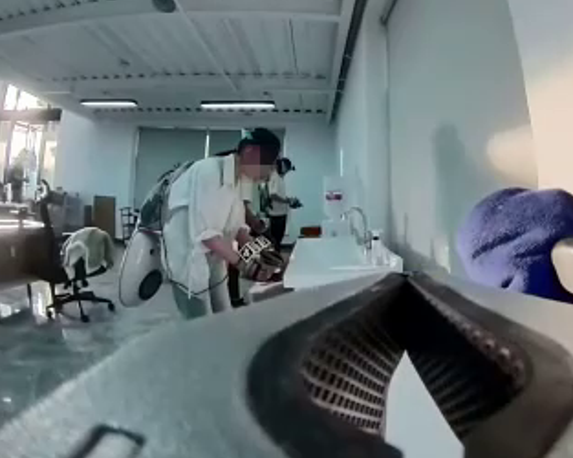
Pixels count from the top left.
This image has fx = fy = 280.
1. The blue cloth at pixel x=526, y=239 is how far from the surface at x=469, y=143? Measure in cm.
I'd say 87.3 centimeters.
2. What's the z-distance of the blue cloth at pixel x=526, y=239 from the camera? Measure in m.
It's roughly 0.106 meters from the lens.
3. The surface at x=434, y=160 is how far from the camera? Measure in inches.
42.1 inches from the camera.
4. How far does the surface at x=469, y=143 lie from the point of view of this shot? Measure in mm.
Close to 766 millimeters.
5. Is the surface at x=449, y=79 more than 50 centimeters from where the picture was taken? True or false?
true
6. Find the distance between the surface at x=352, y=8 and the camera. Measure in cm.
The camera is 184.6 centimeters from the surface at x=352, y=8.
